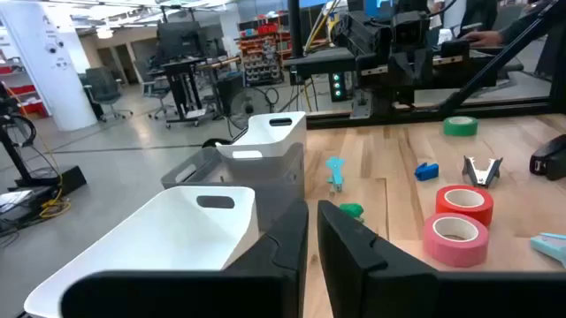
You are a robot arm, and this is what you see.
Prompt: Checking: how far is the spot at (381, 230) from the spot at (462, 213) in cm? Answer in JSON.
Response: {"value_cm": 9.7}

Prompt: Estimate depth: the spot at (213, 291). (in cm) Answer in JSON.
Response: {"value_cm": 3.6}

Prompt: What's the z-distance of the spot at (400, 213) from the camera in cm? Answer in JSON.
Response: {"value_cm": 38.2}

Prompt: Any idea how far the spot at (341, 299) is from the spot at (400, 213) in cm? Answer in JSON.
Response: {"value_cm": 33.8}

